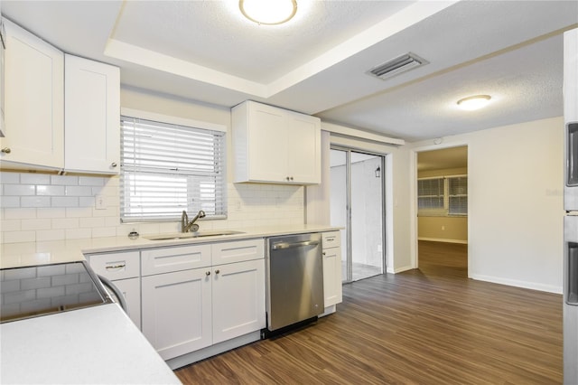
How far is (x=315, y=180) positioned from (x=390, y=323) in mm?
1672

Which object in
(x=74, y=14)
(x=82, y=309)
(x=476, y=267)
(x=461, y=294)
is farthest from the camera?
(x=476, y=267)

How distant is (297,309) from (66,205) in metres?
2.06

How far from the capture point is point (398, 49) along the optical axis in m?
2.04

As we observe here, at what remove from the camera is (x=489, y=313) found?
10.6 ft

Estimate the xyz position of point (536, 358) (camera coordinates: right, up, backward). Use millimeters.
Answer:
(1878, -1256, -2293)

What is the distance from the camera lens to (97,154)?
2.12 m

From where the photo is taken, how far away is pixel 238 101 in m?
2.99

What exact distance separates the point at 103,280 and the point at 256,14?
160 cm

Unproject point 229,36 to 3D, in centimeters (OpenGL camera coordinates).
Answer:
(-41, 108, -209)

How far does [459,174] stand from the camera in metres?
8.74

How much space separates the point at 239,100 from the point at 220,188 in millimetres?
905

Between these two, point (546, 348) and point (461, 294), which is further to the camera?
point (461, 294)

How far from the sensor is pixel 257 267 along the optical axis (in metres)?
2.60

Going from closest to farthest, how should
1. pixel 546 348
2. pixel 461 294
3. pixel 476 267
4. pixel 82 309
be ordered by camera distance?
pixel 82 309
pixel 546 348
pixel 461 294
pixel 476 267

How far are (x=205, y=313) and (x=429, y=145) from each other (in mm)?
4658

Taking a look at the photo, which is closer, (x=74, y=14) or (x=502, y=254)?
(x=74, y=14)

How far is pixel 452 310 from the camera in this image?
329cm

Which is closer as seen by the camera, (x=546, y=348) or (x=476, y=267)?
(x=546, y=348)

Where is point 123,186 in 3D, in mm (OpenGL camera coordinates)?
(-1398, 50, -2553)

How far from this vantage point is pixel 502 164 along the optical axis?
14.7ft

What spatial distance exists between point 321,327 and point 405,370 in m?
0.90

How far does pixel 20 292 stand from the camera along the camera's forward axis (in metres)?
0.98
